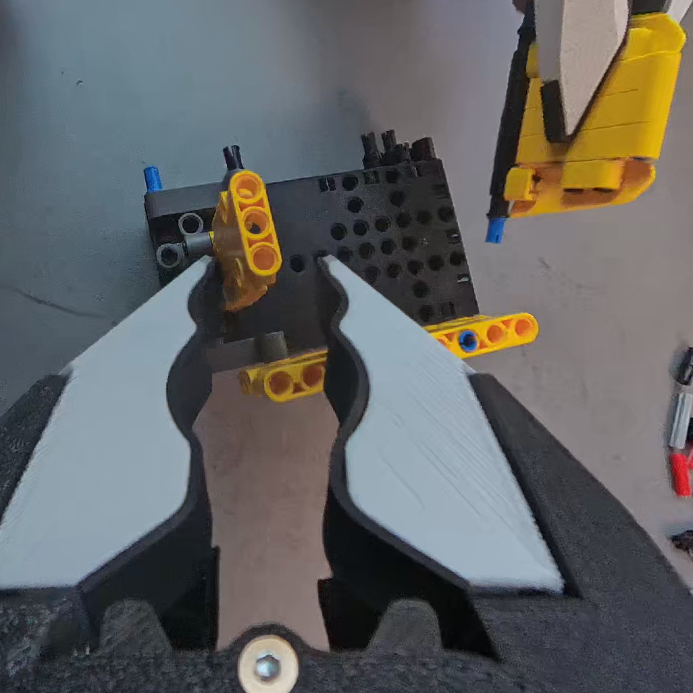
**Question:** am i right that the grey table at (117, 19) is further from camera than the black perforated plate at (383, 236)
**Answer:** yep

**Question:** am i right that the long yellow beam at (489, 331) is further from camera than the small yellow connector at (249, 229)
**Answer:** yep

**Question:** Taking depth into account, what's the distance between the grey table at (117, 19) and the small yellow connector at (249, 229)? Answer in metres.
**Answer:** 0.134 m

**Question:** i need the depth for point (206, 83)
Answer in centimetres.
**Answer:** 19.7 cm

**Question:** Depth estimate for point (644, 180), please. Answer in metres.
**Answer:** 0.146 m

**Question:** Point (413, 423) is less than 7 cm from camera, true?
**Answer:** nope

